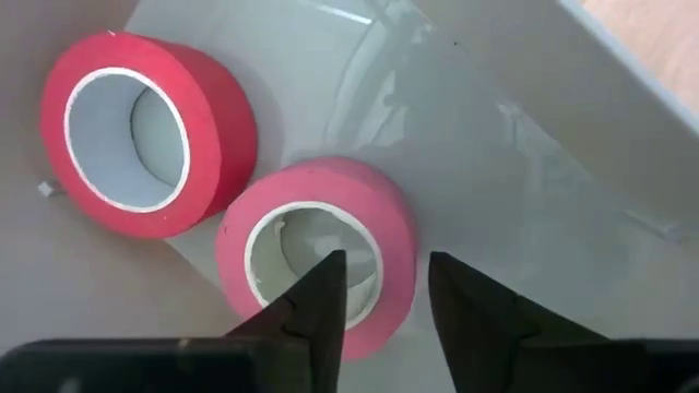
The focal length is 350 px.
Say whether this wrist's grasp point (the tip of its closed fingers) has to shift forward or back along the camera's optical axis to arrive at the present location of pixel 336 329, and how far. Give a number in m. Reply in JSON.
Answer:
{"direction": "back", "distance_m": 0.026}

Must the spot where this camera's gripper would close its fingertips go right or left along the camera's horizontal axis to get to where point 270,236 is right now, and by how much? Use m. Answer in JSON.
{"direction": "left", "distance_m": 0.036}

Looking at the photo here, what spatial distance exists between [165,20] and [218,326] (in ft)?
0.350

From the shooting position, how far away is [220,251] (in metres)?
0.103

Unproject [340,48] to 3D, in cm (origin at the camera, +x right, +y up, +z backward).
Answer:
(-0.4, 4.7, -11.0)

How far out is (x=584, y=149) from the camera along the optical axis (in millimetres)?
99

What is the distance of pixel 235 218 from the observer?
0.327ft

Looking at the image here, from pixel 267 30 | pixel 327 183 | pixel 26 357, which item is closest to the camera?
pixel 26 357

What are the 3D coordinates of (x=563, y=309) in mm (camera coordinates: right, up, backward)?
(70, -36, -117)

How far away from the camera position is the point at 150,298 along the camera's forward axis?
0.376 ft

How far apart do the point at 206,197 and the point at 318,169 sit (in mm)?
36

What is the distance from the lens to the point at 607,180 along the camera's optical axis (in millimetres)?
103

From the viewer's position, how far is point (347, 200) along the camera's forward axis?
92mm

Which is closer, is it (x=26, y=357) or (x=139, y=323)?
(x=26, y=357)

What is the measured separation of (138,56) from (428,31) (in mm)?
82

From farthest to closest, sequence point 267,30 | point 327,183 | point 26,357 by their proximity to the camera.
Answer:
point 267,30 > point 327,183 > point 26,357

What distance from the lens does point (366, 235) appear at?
0.093m

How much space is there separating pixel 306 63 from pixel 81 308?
9.7 centimetres

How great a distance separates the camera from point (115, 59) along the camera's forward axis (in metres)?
0.097

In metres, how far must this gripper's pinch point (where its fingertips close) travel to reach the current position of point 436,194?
0.028

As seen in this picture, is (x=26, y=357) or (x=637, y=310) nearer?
(x=26, y=357)

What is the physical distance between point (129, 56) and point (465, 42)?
0.094 metres

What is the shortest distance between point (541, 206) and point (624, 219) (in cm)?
2.4

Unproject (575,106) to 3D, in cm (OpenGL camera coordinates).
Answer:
(5.5, 2.3, -8.6)

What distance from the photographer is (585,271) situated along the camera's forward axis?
0.112 meters

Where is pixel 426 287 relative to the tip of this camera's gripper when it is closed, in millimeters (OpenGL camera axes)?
(16, -12, -14)

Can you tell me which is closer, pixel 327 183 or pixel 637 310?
pixel 327 183
